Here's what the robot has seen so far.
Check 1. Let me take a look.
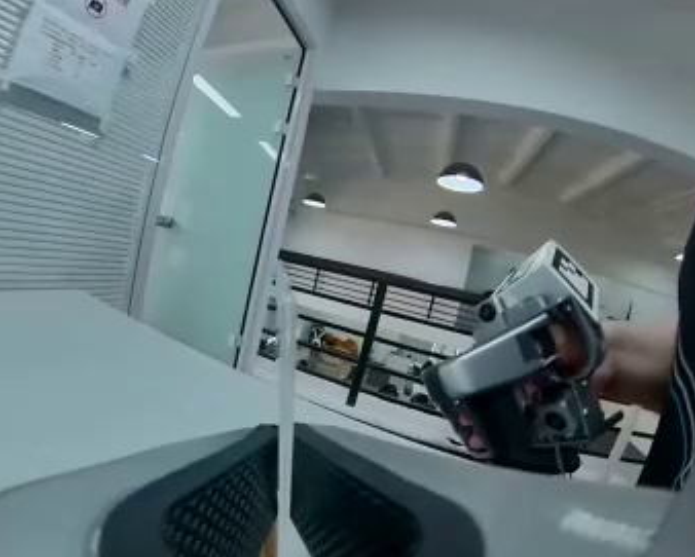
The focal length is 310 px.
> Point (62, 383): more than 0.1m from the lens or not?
Yes
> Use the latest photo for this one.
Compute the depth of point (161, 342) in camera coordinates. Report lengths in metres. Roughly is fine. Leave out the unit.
0.5
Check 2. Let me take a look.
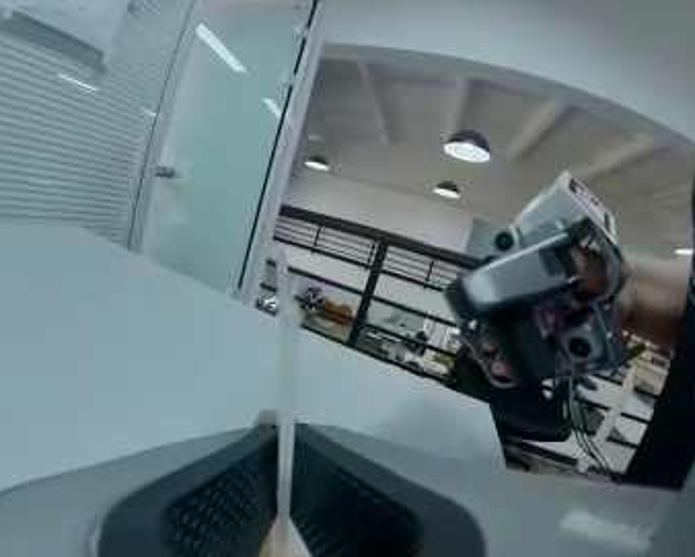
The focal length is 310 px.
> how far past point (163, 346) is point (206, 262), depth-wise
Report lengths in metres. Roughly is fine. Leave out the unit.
1.6
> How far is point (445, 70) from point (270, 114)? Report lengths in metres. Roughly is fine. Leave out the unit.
1.2
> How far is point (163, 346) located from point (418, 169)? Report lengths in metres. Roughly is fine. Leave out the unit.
5.8
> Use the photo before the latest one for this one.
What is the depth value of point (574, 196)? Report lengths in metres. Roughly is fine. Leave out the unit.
5.1
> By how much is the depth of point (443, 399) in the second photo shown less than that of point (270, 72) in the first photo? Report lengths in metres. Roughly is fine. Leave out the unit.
1.3
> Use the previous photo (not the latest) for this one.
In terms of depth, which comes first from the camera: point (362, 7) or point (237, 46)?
point (237, 46)
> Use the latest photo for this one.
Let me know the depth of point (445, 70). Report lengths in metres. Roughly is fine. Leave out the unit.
1.8
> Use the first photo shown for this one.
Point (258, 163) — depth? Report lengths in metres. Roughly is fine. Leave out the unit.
1.8
